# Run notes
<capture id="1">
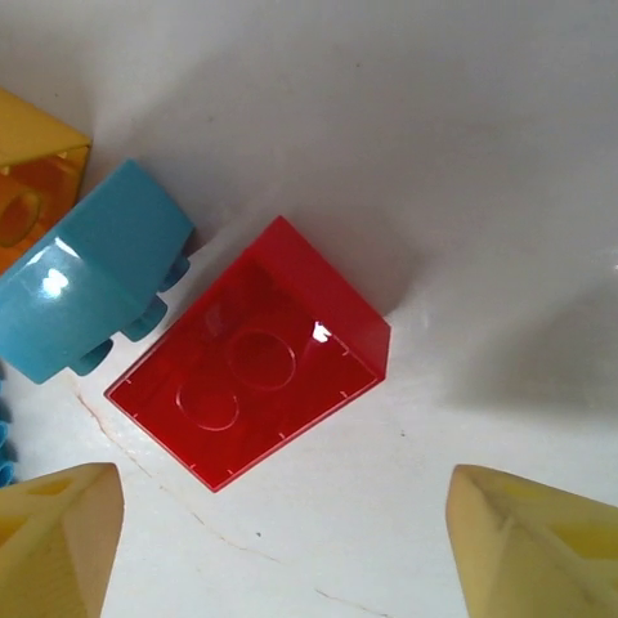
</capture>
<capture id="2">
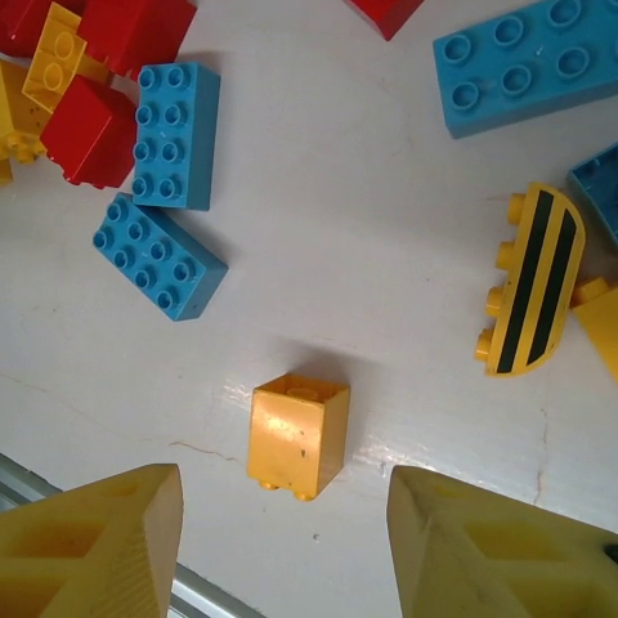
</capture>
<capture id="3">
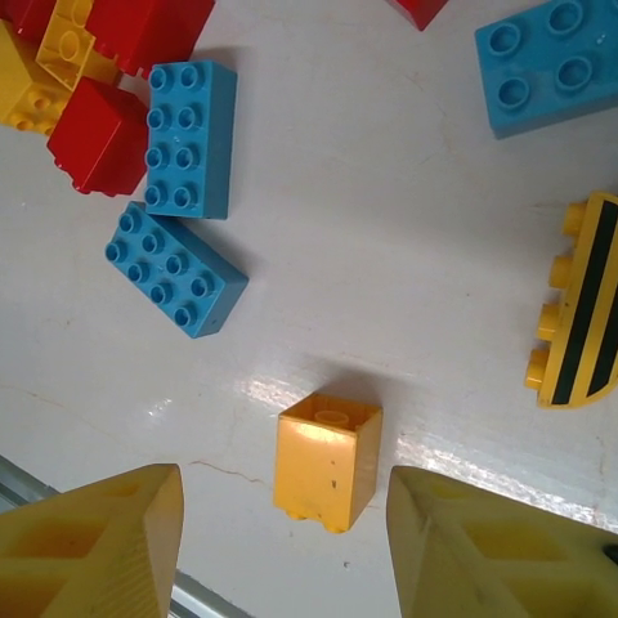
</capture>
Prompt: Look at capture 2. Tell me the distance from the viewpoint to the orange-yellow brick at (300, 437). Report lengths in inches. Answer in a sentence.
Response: It's about 8 inches away.

